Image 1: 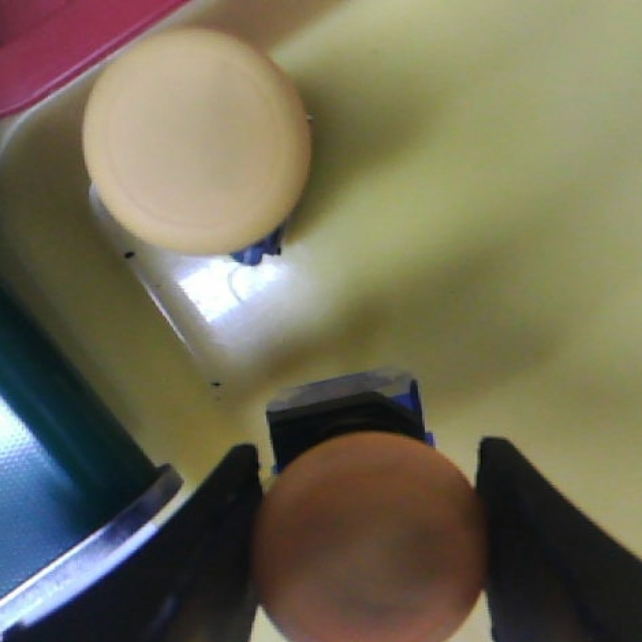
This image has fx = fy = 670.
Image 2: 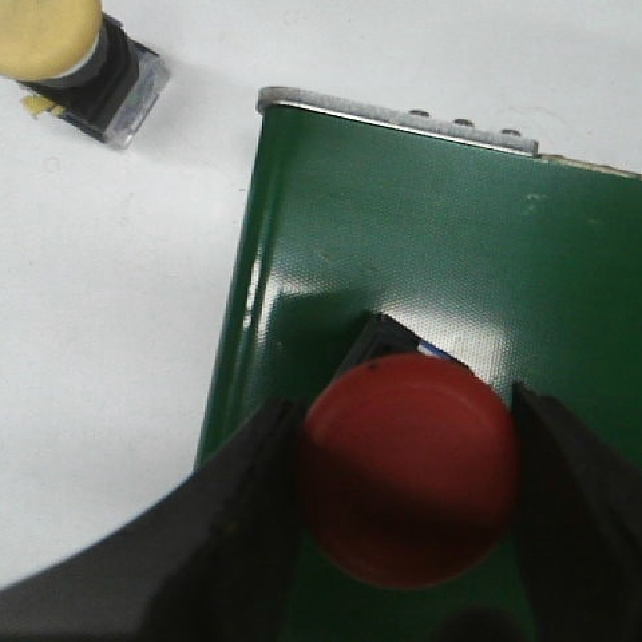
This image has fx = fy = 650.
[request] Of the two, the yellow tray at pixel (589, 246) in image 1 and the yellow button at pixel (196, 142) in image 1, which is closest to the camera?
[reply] the yellow button
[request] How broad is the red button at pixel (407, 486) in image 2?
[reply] roughly 4.0 cm
